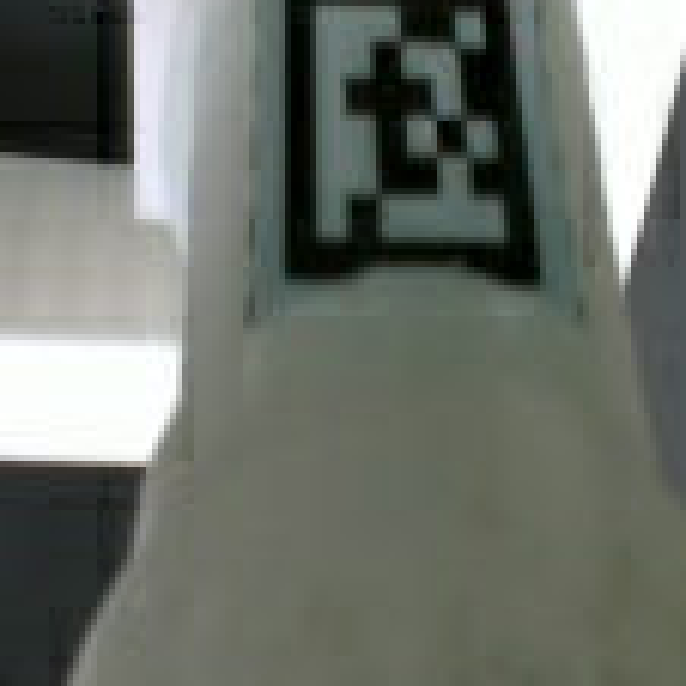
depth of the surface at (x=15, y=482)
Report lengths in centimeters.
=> about 24.0 centimeters
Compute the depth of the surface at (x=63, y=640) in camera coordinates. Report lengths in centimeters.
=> about 26.8 centimeters
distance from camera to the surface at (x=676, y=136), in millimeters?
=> about 212 millimeters
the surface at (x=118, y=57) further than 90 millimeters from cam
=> yes
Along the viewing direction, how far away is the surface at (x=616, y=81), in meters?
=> about 0.164 meters
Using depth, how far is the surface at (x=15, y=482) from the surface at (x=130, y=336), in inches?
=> about 3.0 inches
